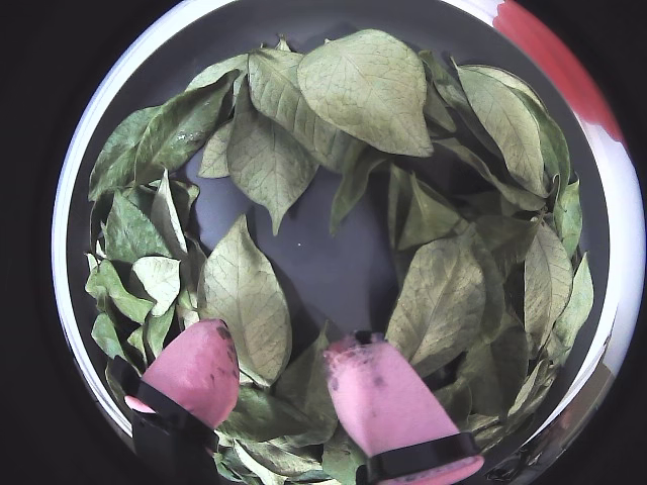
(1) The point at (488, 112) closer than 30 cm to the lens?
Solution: yes
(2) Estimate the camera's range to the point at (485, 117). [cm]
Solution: Looks like 13 cm.
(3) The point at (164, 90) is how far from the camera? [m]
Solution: 0.14 m from the camera.
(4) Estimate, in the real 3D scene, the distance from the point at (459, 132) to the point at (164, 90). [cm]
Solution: Roughly 8 cm.
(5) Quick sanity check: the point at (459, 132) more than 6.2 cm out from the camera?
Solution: yes
